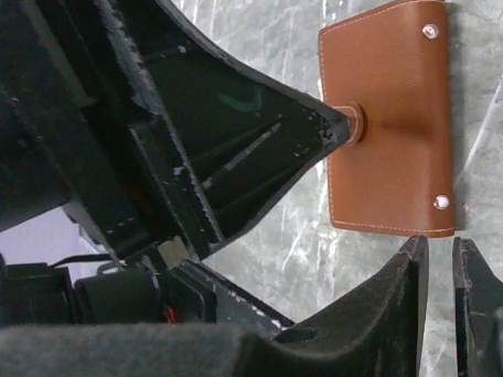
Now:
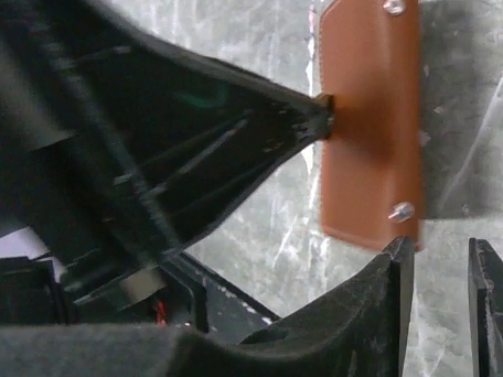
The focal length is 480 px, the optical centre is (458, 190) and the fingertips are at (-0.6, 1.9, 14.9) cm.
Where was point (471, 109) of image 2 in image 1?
[471, 115]
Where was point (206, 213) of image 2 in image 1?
[245, 211]
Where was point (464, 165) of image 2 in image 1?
[465, 167]
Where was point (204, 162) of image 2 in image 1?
[245, 161]
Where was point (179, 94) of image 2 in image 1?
[222, 96]
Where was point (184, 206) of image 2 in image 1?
[227, 203]
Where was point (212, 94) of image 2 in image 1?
[250, 98]
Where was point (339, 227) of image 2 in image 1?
[363, 221]
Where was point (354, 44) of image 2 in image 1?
[381, 63]
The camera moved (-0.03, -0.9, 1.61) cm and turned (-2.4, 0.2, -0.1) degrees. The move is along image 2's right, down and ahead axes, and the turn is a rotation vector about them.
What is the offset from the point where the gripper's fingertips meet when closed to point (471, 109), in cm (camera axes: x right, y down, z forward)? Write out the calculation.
Match in image 1: (471, 115)
Lens distortion: small
With the camera's turn undone = (471, 115) rotated by (2.4, -0.2, 0.1) degrees = (470, 94)
Parallax in y = 94 - 109 = -15 px
Pixels from centre = 94 - 190 = -96 px
Depth = (focal length * move down - pixels from centre * move ahead) / parallax = (480 * (-0.9) - (-96) * 1.61) / (-15) = (-432 - (-154.56)) / (-15) = -277.44 / (-15) = 18.5 cm
Right of the camera = (x - centre x) * depth / focal length = (471 - 458) * 18.5 / 480 = 0.5 cm
Down from the camera = (y - centre y) * depth / focal length = (109 - 190) * 18.5 / 480 = -3.1 cm
From the fingertips = (right, down, depth) - fingertips = (0.5, -3.1, 18.5) - (-0.6, 1.9, 14.9) = (1.1, -5.0, 3.6) cm
Between the fingers? no
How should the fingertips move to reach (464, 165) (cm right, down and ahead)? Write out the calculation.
Match in image 1: (465, 167)
Lens distortion: small
With the camera's turn undone = (465, 167) rotated by (2.4, -0.2, 0.1) degrees = (463, 147)
Parallax in y = 147 - 165 = -18 px
Pixels from centre = 147 - 190 = -43 px
Depth = (focal length * move down - pixels from centre * move ahead) / parallax = (480 * (-0.9) - (-43) * 1.61) / (-18) = (-432 - (-69.23)) / (-18) = -362.77 / (-18) = 20.2 cm
Right of the camera = (x - centre x) * depth / focal length = (464 - 458) * 20.2 / 480 = 0.3 cm
Down from the camera = (y - centre y) * depth / focal length = (165 - 190) * 20.2 / 480 = -1.1 cm
From the fingertips = (right, down, depth) - fingertips = (0.3, -1.1, 20.2) - (-0.6, 1.9, 14.9) = (0.9, -3.0, 5.3) cm
Between the fingers? no
